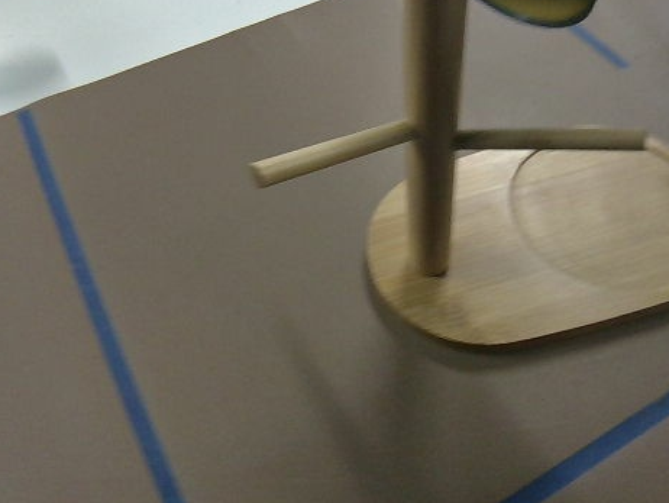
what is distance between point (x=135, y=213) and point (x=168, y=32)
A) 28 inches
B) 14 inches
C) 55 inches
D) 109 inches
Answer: B
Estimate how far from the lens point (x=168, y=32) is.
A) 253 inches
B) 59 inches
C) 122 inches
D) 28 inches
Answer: D
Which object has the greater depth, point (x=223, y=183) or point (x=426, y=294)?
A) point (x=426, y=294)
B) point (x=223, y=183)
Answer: B
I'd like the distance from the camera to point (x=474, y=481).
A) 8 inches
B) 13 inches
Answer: B
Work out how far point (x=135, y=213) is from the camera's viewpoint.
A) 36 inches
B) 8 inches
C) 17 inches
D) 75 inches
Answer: C
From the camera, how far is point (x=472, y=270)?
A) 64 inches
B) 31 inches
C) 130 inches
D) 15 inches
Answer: D
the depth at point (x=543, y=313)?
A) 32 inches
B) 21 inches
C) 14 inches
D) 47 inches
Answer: C
